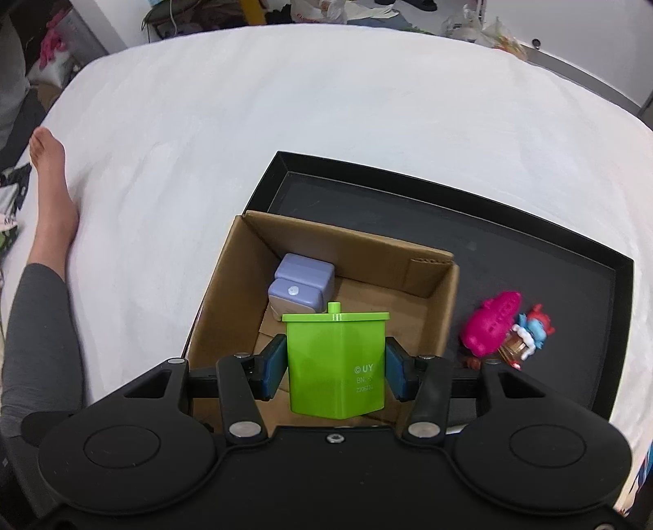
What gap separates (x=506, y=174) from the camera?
31.0 centimetres

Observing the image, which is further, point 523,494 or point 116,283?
point 116,283

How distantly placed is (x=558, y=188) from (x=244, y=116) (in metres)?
0.451

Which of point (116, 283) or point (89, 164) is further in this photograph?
point (89, 164)

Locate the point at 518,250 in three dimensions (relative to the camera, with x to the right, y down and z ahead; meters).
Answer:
(0.188, -0.022, 0.272)

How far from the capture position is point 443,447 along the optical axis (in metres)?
0.053

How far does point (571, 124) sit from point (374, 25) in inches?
51.27

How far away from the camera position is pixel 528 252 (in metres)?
0.270

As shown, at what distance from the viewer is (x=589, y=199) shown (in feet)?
0.922

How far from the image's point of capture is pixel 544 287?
0.844 feet

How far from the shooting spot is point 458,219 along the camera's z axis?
0.293 metres

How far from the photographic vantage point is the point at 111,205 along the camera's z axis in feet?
1.328

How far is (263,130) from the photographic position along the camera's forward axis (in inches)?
15.21

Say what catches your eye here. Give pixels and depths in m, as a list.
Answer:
- pink toy [491,325]: 0.221 m
- green box [336,363]: 0.121 m
- flat black tray [530,252]: 0.269 m
- open cardboard box [228,285]: 0.222 m
- white sheet [285,102]: 0.401 m

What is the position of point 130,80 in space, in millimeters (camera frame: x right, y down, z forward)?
(-553, -514, 557)

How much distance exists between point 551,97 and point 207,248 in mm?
558

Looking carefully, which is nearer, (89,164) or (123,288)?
(123,288)

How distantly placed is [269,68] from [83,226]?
0.445 meters
